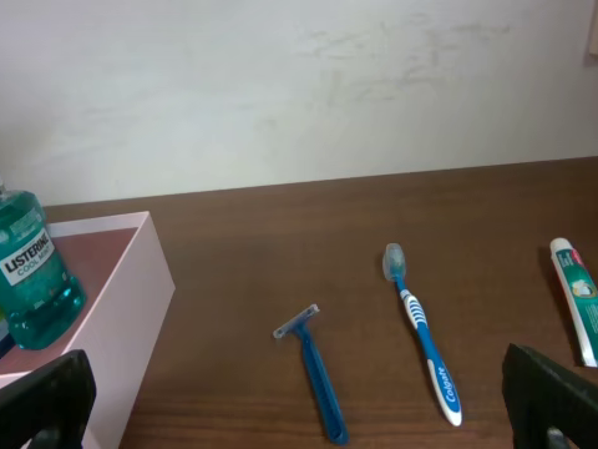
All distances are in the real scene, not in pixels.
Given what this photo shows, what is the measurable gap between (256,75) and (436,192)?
29.7 cm

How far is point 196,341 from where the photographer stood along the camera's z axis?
35.4cm

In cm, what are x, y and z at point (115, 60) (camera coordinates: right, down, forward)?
(-26.1, -23.3, 56.2)

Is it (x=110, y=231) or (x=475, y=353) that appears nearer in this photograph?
(x=475, y=353)

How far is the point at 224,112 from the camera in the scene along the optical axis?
0.592 metres

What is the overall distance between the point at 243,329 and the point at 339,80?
37.2 centimetres

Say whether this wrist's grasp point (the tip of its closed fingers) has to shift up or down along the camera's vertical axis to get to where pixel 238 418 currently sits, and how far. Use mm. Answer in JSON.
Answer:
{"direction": "down", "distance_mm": 101}

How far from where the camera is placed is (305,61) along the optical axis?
55.3 centimetres

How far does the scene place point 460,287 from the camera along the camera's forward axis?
14.79 inches

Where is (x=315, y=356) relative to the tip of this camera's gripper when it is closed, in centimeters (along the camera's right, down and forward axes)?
(1.6, 6.7, 21.8)

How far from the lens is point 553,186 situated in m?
0.526

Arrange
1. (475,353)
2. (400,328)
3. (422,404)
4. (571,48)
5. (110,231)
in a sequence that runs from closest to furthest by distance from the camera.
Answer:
(422,404) < (475,353) < (400,328) < (110,231) < (571,48)

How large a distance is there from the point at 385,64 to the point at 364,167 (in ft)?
0.495

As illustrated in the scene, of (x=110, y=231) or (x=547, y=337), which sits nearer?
(x=547, y=337)

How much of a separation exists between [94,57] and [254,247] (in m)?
0.366

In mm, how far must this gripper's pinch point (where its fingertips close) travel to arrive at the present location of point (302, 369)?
232

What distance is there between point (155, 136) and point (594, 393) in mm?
632

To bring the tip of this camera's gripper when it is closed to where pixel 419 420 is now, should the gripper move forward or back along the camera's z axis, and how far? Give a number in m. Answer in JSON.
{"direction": "forward", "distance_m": 0.170}

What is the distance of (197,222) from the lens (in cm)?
55.7

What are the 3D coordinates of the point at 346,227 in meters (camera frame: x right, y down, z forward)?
(0.058, 0.004, 0.495)

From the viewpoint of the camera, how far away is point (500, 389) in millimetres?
278

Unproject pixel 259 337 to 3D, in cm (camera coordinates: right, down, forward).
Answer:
(-3.4, 9.8, 35.0)

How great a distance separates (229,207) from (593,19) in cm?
52.6

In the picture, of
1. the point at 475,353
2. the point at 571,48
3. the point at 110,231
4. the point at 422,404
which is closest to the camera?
the point at 422,404

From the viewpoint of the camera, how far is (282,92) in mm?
575

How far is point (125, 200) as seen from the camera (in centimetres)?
65.9
